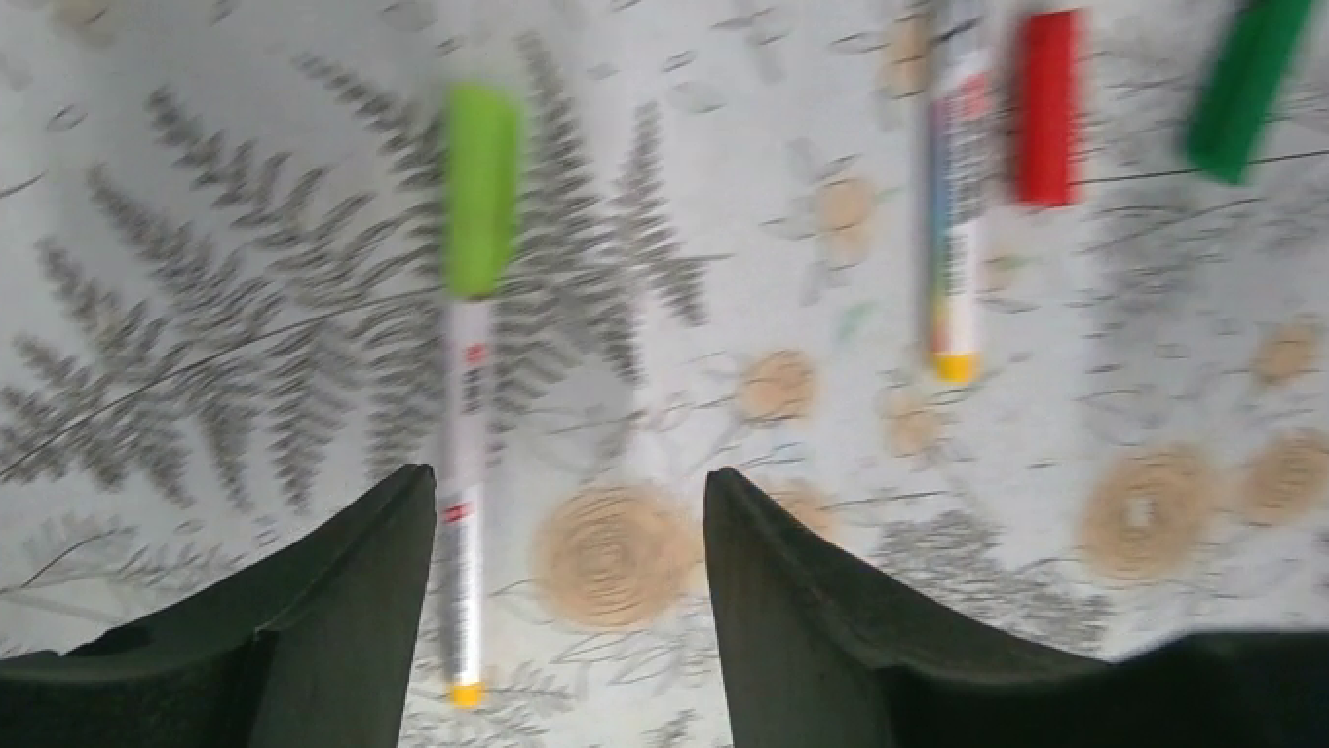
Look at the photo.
Input: Zoomed in at the bottom of this image and scrolling up, which of the bare pen located at 953,195 or the dark green cap located at 1248,78 comes into view first?
Options: the dark green cap | the bare pen
Output: the bare pen
Input: In this frame rotated by 180 degrees, is the dark green cap located at 1248,78 to the right or left of the bare pen located at 953,195?
Options: right | left
Output: left
Input: In a mirror-image copy of the picture, is the bare pen located at 953,195 farther right than the dark green cap located at 1248,78?
Options: yes | no
Output: yes
